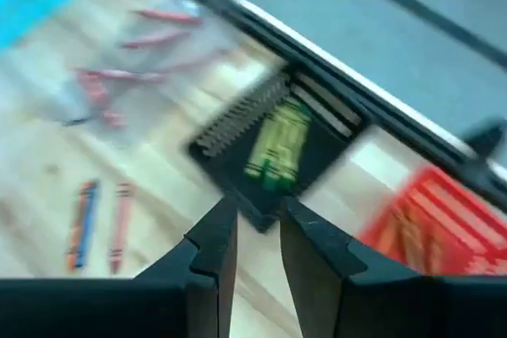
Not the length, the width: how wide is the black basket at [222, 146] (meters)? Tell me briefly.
Measured across, the black basket at [222, 146] comes to 0.15 m.
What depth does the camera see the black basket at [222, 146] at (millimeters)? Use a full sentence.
In camera coordinates, the black basket at [222, 146] has a depth of 338 mm.
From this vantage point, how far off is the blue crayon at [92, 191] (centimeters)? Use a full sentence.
The camera sees the blue crayon at [92, 191] at a depth of 34 cm.
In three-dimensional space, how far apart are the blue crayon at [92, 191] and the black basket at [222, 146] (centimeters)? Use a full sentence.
In the real scene, the blue crayon at [92, 191] and the black basket at [222, 146] are separated by 15 cm, point to point.
